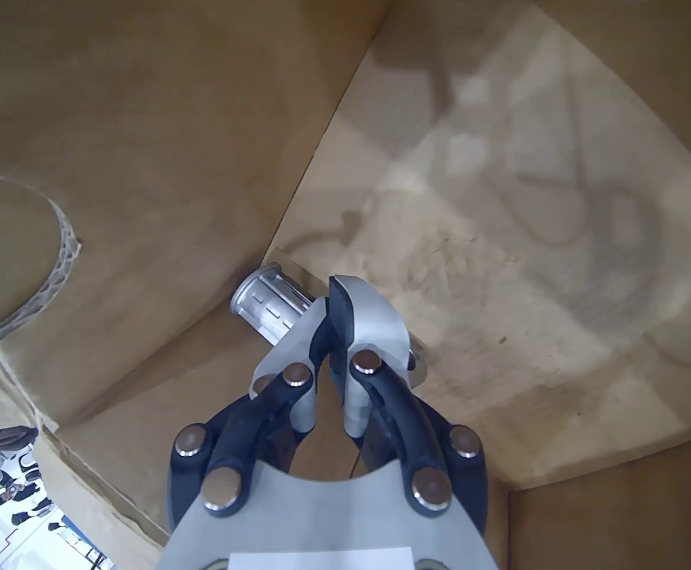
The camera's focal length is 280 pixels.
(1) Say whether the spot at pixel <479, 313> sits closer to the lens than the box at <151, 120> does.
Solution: no
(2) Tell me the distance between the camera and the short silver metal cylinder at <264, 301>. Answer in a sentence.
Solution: The camera is 18.8 cm from the short silver metal cylinder at <264, 301>.
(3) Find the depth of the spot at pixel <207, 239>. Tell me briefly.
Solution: Roughly 12.9 cm.
